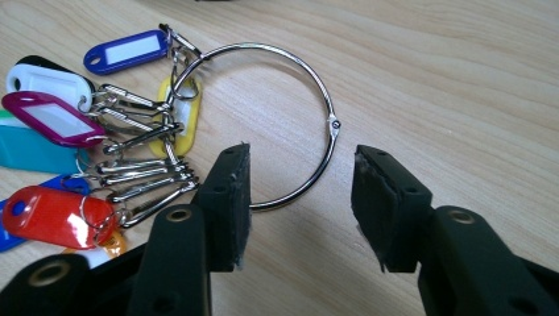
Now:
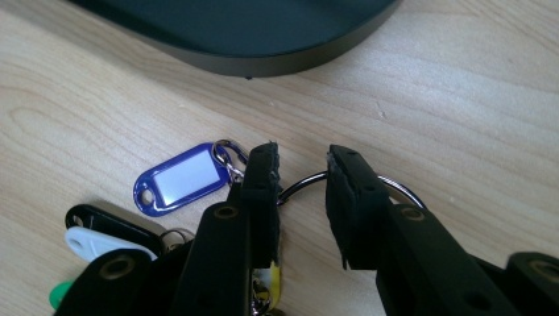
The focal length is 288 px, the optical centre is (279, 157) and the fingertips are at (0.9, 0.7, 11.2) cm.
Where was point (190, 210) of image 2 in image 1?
[128, 75]
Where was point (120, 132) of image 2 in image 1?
[89, 21]
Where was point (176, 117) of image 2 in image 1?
[135, 16]
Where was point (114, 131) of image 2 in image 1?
[82, 20]
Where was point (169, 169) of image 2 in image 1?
[119, 45]
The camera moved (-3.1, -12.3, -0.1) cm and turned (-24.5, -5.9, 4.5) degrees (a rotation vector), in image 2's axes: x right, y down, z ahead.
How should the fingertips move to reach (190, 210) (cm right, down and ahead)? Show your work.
In image 1: (128, 75)
Lens distortion: small
Corrected for the turn = (128, 75) rotated by (24.5, 5.9, -4.5) degrees = (121, -63)
Parallax in y = -63 - 210 = -273 px
Pixels from centre = -63 - 157 = -220 px
Depth = (focal length · move down - pixels from centre · move ahead) / parallax = (288 · (-12.3) - (-220) · (-0.1)) / (-273) = (-3542.4 - 22) / (-273) = -3564.4 / (-273) = 13.1 cm
Right of the camera = (x - centre x) · depth / focal length = (190 - 279) · 13.1 / 288 = -4.0 cm
Down from the camera = (y - centre y) · depth / focal length = (210 - 157) · 13.1 / 288 = 2.4 cm
From the fingertips = (right, down, depth) - fingertips = (-4.0, 2.4, 13.1) - (0.9, 0.7, 11.2) = (-4.9, 1.7, 1.9) cm
Between the fingers? no
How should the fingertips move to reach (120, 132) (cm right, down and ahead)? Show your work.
In image 1: (89, 21)
Lens distortion: small
Corrected for the turn = (89, 21) rotated by (24.5, 5.9, -4.5) degrees = (53, -139)
Parallax in y = -139 - 132 = -271 px
Pixels from centre = -139 - 157 = -296 px
Depth = (focal length · move down - pixels from centre · move ahead) / parallax = (288 · (-12.3) - (-296) · (-0.1)) / (-271) = (-3542.4 - 29.6) / (-271) = -3572 / (-271) = 13.2 cm
Right of the camera = (x - centre x) · depth / focal length = (120 - 279) · 13.2 / 288 = -7.3 cm
Down from the camera = (y - centre y) · depth / focal length = (132 - 157) · 13.2 / 288 = -1.1 cm
From the fingertips = (right, down, depth) - fingertips = (-7.3, -1.1, 13.2) - (0.9, 0.7, 11.2) = (-8.2, -1.8, 2.0) cm
Between the fingers? no
